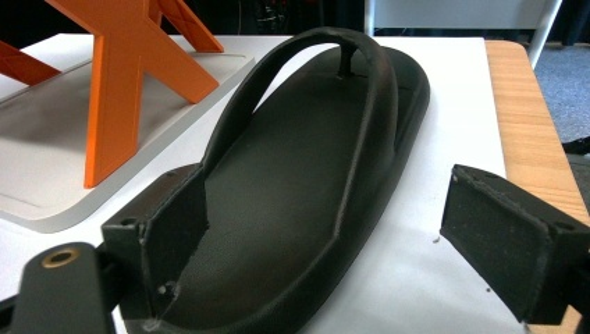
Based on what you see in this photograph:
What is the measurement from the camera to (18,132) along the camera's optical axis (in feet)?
0.865

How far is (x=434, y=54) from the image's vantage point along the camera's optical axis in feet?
1.047

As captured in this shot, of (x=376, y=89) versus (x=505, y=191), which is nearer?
(x=505, y=191)

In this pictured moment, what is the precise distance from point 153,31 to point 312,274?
197 mm

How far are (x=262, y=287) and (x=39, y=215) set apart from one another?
0.147m

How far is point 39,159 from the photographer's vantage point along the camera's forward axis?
22.5 cm

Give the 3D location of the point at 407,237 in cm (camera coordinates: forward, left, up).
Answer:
(15.1, -5.6, -3.5)

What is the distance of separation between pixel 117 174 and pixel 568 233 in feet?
0.732

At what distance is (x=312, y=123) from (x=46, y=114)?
262 millimetres

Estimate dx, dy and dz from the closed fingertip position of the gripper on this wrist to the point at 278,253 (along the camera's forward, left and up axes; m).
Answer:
(0.019, 0.016, -0.031)

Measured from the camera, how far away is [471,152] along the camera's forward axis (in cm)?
19.5

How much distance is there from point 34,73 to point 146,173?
0.862 ft

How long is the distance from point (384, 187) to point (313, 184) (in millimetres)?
37

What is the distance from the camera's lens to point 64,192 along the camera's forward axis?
0.632ft

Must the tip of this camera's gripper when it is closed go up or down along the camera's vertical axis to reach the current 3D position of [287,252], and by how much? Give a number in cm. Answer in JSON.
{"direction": "down", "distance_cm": 3.1}

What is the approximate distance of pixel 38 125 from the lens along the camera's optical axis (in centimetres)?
26.9

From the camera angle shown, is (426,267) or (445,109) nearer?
(426,267)

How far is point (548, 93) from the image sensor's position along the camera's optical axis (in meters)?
1.349

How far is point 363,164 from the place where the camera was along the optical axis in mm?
140

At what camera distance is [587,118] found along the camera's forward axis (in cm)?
118.4

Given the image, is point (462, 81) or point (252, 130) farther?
point (462, 81)

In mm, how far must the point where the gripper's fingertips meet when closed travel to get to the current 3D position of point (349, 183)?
26

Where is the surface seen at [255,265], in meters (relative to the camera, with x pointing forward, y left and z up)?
(0.129, 0.017, -0.042)

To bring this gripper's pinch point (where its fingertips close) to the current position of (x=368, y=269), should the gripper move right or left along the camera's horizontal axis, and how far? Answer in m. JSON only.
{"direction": "right", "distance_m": 0.025}

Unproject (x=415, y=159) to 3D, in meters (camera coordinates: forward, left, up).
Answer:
(0.195, -0.078, 0.005)

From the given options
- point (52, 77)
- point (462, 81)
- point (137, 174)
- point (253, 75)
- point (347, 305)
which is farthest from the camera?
point (52, 77)

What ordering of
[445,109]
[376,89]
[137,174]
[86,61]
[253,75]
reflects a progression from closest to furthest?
1. [376,89]
2. [253,75]
3. [137,174]
4. [445,109]
5. [86,61]
